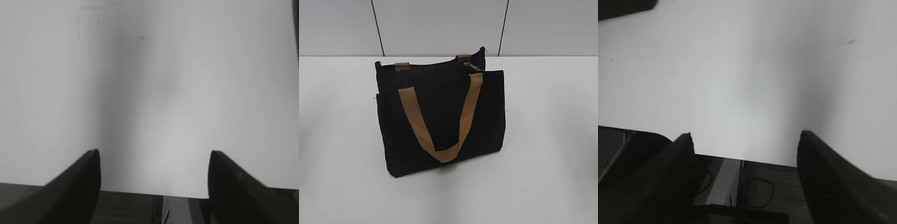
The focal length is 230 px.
* **left or right the bag seen at (x=623, y=7):** Left.
* **range to the bag seen at (x=623, y=7):** 11.9 inches.
* **up/down move to align with the bag seen at (x=623, y=7) (tool frame):** 2.5 inches up.
